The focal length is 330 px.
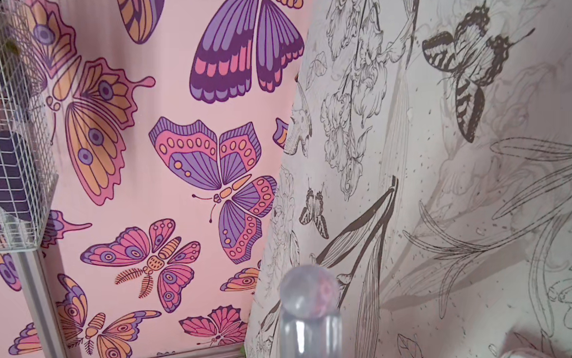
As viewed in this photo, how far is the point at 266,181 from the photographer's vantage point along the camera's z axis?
2.092 feet

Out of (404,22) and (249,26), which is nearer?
(404,22)

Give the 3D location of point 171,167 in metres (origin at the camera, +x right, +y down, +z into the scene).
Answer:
(-0.190, -0.015, 0.576)

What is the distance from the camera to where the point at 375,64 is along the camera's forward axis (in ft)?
1.06

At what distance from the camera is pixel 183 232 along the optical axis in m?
0.65

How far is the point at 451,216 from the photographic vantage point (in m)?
0.23

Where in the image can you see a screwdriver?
(310, 329)

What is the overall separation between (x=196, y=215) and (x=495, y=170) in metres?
0.54

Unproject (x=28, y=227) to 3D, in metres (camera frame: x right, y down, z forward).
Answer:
(-0.278, 0.051, 0.377)

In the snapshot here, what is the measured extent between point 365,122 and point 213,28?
10.86 inches

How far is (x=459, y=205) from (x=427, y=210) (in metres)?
0.03

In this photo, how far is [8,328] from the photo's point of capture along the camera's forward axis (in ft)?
2.13

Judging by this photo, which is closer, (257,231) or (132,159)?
(132,159)

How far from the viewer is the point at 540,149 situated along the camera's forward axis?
0.17 m

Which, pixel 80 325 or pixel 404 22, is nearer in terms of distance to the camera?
pixel 404 22

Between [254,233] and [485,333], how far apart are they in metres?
0.54

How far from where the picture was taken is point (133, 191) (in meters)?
0.58

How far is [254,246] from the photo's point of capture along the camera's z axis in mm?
713
